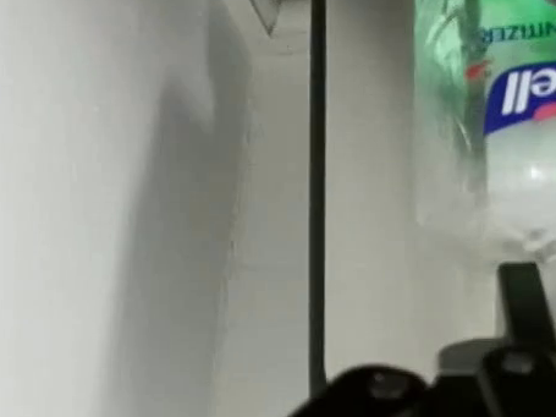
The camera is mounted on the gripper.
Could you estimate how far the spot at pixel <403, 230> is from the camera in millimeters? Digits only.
218
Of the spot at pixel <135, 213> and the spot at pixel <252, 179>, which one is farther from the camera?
spot at pixel <252, 179>
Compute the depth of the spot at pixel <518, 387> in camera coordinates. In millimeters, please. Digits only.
116
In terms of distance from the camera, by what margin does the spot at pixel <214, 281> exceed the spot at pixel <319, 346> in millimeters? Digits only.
156
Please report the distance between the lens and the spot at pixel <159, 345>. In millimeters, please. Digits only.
326
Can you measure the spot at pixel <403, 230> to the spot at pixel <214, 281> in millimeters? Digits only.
164
